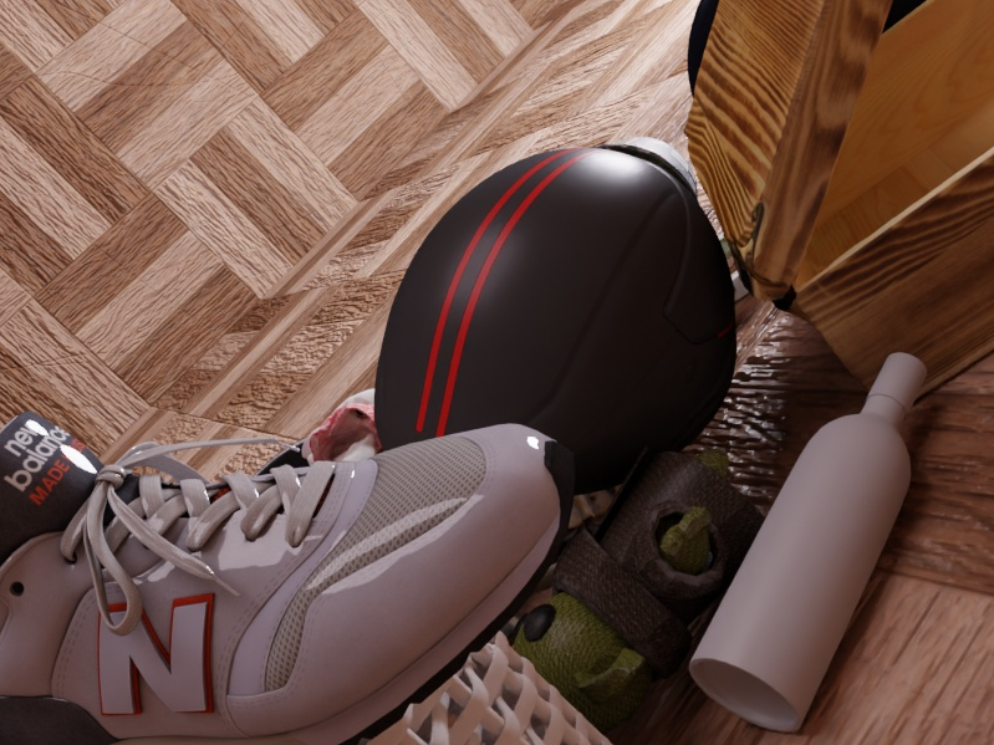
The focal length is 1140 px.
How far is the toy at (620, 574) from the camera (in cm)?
56.2
